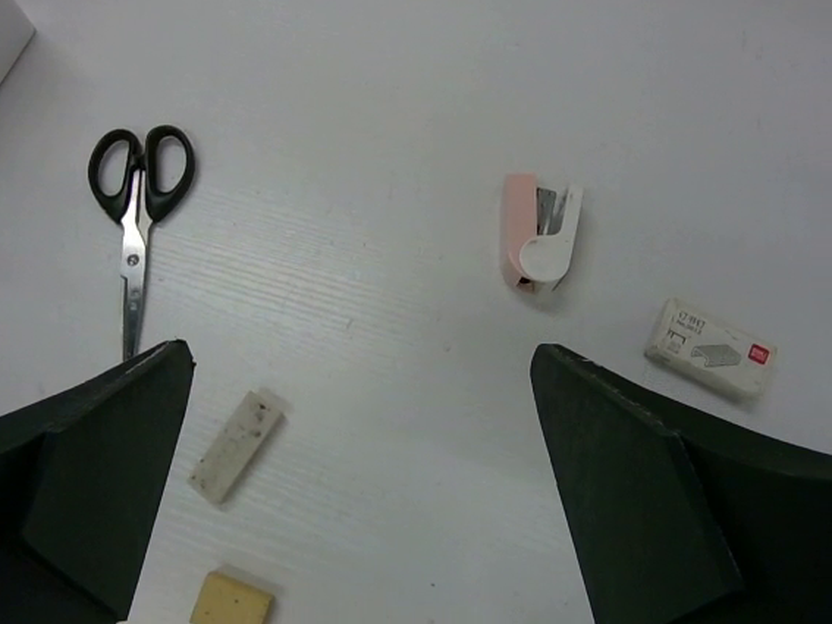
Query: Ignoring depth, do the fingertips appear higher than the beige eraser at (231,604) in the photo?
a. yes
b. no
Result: a
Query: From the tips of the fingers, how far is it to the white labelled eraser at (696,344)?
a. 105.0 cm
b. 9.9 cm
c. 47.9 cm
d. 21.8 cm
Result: d
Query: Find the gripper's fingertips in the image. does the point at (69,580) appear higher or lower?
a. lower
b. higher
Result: a
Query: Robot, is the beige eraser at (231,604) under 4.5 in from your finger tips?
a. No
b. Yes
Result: a
